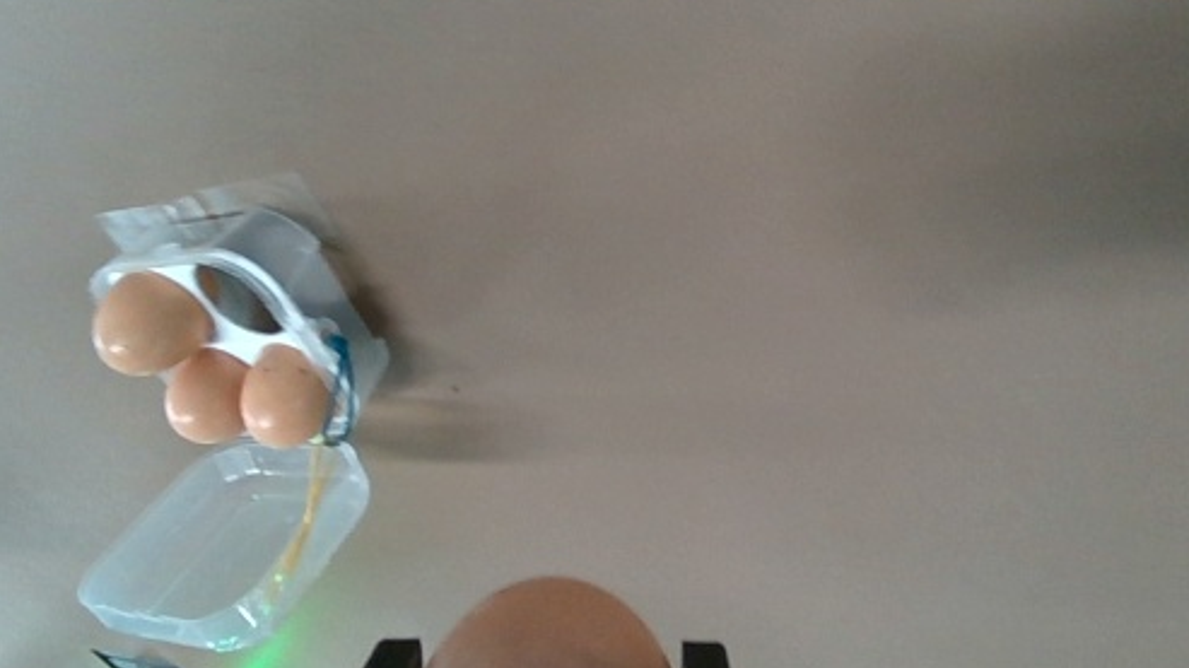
How wide does the hand have to open to take the brown egg at (153,324)?
=> 0.042 m
Compute the depth of the brown egg at (153,324) in camera coordinates.
=> 0.378 m
